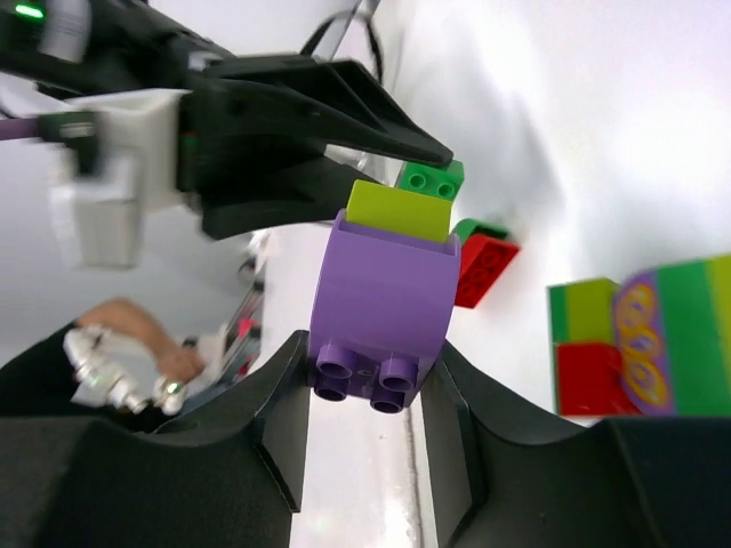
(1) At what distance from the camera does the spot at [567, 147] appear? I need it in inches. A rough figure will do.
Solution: 12 inches
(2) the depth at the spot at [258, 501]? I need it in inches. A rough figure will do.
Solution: 3 inches
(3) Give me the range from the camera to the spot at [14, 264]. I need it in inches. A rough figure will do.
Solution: 56 inches
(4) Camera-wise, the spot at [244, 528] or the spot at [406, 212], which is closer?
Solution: The spot at [244, 528]
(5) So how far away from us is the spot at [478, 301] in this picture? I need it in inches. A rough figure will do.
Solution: 14 inches
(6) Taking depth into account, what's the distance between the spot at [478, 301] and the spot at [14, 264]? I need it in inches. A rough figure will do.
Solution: 65 inches
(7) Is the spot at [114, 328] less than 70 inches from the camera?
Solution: Yes
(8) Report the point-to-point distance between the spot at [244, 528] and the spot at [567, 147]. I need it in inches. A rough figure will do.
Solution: 12 inches
